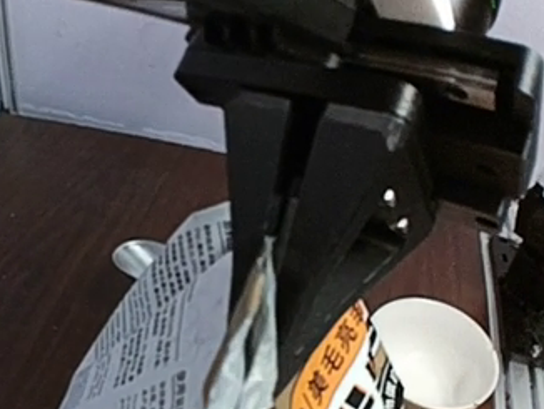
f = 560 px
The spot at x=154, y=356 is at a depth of 20.8cm.
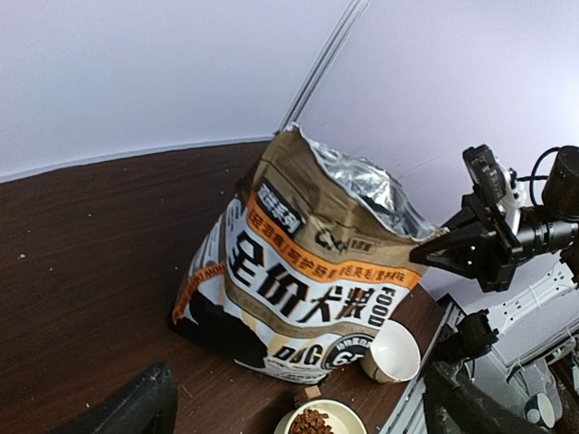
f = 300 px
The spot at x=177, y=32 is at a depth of 46.6cm.
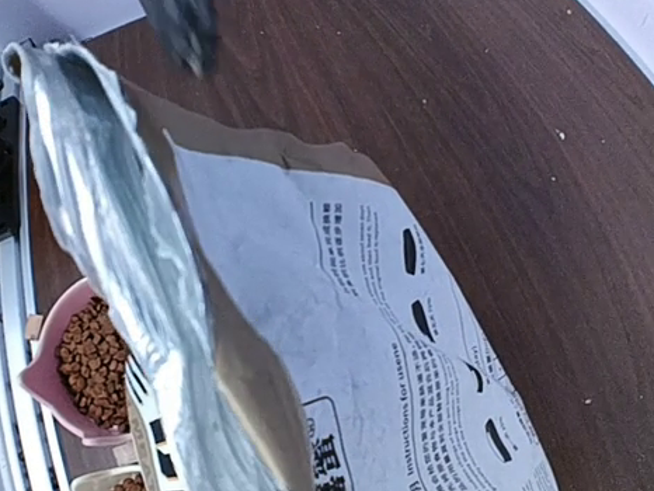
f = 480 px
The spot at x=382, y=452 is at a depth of 11.0cm.
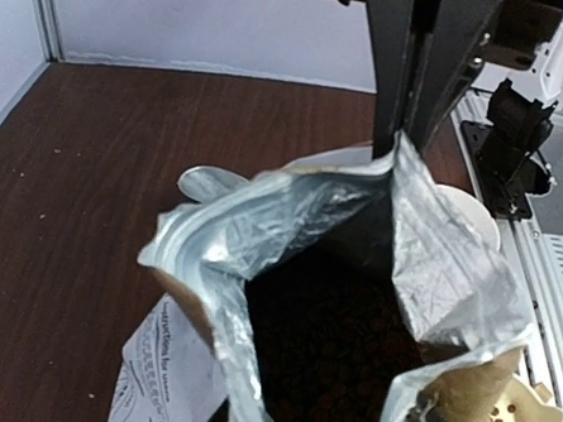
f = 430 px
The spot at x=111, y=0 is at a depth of 63.4cm.
